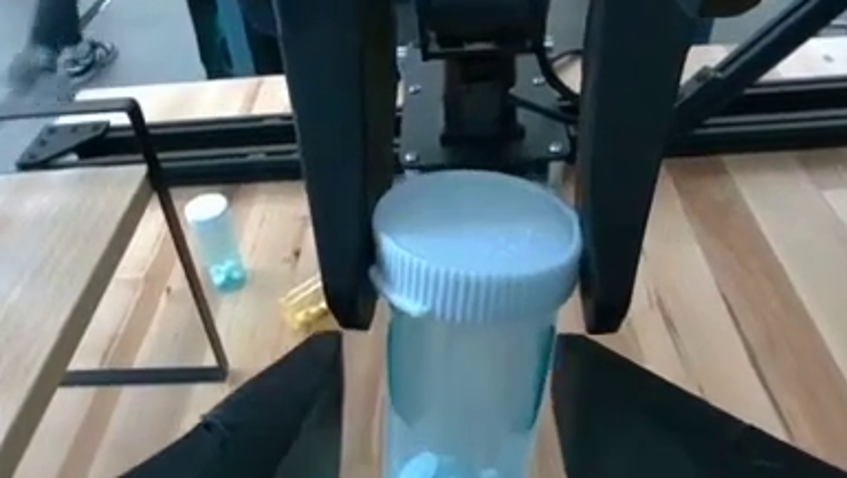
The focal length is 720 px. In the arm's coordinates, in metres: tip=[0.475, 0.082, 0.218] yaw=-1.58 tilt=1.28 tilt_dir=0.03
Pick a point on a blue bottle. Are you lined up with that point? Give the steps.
Blue bottle: at (456, 417)
Spot straight below the gripper: (462, 368)
Gap right in the image ~ -0.001 m
Gap up in the image ~ -0.006 m
Image right, in the arm's axes = (cos(yaw), sin(yaw)) = (cos(-1.58), sin(-1.58)) = (-0.009, -1.000)
Image up, in the arm's axes = (-sin(yaw), cos(yaw)) = (1.000, -0.009)
Move = gap right * image right + gap up * image up = -0.001 * (-0.009, -1.000) + (-0.006) * (1.000, -0.009) = (-0.006, 0.001) m
Target = tip + move = (0.475, 0.082) + (-0.006, 0.001) = (0.469, 0.083) m
Length of the move = sqrt((-0.006)**2 + 0.001**2) = 0.006 m
Lined up (within 0.02 m)? 0.006 < 0.02, so yes
